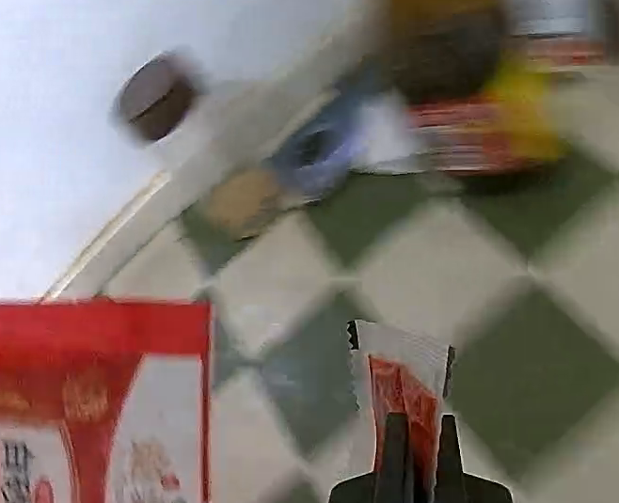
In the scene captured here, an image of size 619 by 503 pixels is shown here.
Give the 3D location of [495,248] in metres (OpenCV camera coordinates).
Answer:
(0.099, -0.002, 0.303)

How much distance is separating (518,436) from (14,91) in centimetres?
43.1

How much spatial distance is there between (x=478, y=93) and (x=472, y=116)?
0.050ft

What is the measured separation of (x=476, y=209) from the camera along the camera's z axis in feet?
1.064

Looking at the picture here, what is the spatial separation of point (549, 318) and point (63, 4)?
1.312ft

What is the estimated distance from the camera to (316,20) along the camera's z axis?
0.467m

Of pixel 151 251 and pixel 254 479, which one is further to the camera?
pixel 151 251

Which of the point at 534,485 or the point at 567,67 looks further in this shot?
the point at 567,67

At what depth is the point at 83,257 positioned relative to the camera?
1.680 feet

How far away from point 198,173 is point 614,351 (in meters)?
0.360

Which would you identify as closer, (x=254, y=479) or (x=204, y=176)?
(x=254, y=479)

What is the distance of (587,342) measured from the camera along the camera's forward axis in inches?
9.71

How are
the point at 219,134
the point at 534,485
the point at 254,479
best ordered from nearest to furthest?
the point at 534,485, the point at 254,479, the point at 219,134

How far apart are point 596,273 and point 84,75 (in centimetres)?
39.4

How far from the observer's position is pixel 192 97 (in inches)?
16.13

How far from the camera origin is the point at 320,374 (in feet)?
1.077

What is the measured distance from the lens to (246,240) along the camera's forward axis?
429 mm

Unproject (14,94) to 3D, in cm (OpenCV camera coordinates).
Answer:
(-24.1, -12.6, 41.6)

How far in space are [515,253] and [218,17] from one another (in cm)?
30.1

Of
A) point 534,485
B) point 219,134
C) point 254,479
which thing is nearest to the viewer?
point 534,485

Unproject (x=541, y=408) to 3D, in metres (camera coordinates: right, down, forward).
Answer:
(0.104, 0.072, 0.244)

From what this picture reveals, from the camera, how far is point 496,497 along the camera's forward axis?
0.088 meters

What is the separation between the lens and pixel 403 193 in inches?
14.39
